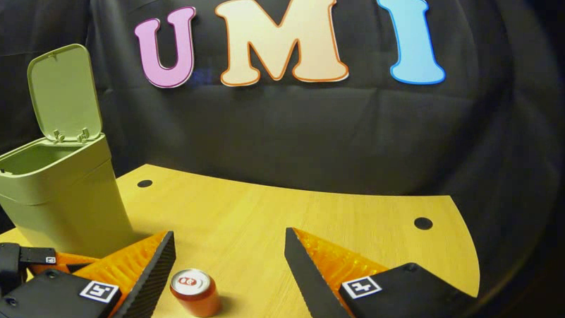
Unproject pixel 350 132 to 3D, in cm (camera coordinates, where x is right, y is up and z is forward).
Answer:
(18.2, 7.6, 59.1)

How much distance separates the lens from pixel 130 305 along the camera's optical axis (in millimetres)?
58

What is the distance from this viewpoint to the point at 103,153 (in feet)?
0.925

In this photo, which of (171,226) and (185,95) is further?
(185,95)

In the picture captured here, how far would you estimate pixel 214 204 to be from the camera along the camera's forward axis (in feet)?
1.951

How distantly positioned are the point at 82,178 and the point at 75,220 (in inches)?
2.84

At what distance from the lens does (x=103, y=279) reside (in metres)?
0.068

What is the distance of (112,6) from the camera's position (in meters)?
0.540

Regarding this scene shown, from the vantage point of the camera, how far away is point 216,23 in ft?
1.754

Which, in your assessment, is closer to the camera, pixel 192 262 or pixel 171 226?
pixel 192 262

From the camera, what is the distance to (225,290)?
13.18 inches

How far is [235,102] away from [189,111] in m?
0.165

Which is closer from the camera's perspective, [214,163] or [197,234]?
[197,234]

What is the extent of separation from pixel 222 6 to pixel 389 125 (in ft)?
1.901

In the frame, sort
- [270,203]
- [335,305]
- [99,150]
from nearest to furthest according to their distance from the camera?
1. [335,305]
2. [99,150]
3. [270,203]

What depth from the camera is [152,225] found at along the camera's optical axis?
48.0 cm

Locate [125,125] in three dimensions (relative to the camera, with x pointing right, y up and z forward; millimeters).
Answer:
(-614, 153, 762)

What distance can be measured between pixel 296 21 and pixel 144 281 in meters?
0.628

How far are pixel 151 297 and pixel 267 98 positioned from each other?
1.915ft

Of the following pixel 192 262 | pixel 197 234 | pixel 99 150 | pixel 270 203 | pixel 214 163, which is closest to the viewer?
pixel 99 150

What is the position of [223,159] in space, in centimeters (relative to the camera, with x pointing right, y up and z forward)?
(-18.5, -0.1, 71.6)

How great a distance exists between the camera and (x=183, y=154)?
0.748 metres

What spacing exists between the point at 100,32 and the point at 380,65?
1.043m
